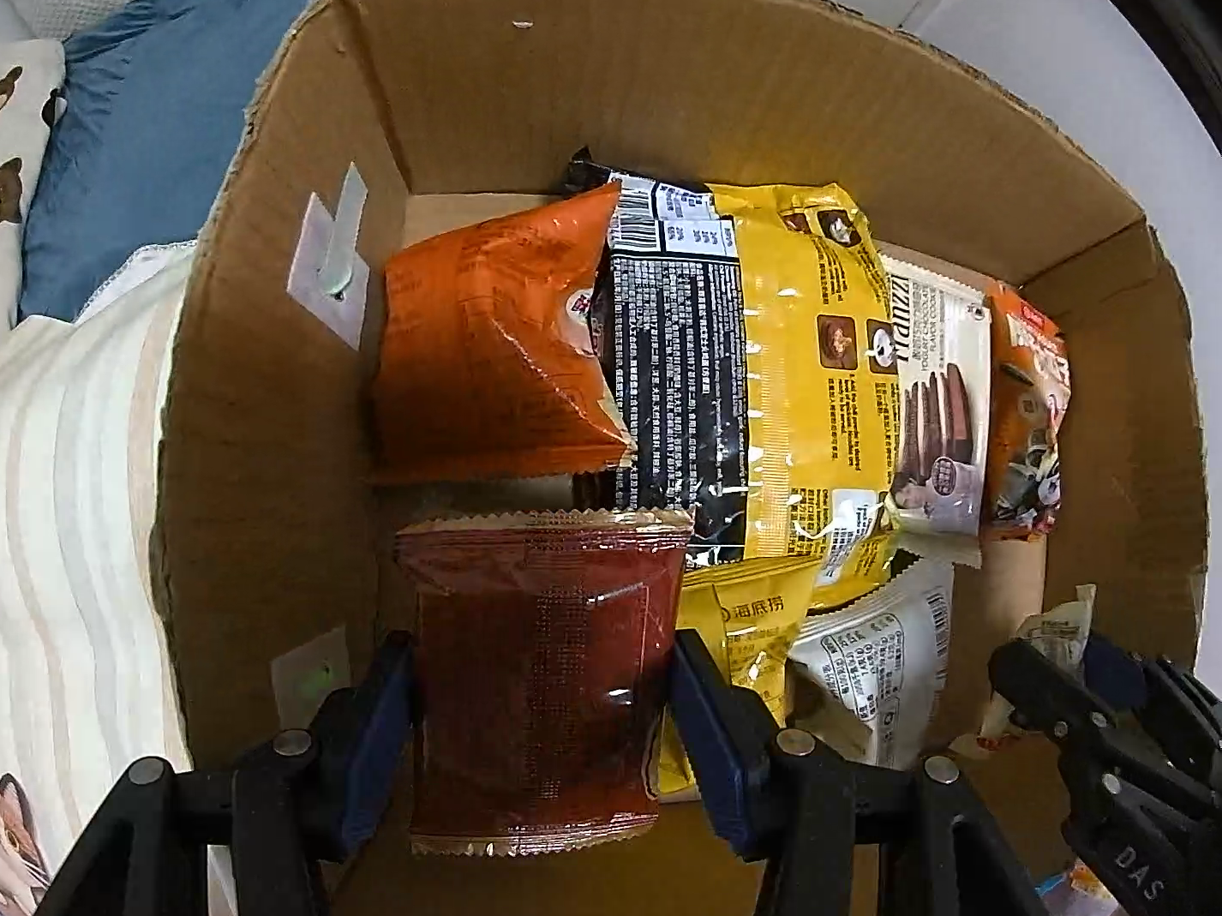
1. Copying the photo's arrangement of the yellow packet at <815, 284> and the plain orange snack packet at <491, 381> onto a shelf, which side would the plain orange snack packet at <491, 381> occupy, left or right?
Left.
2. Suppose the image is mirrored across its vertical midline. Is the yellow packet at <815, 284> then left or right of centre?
Left.
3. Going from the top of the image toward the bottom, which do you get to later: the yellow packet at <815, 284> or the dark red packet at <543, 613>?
The dark red packet.
